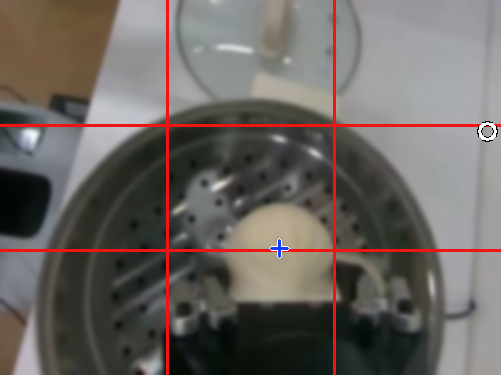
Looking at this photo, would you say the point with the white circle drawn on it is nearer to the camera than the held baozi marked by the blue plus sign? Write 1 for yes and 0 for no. 0
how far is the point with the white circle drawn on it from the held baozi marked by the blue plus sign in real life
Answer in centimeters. I'd say 48.2 cm.
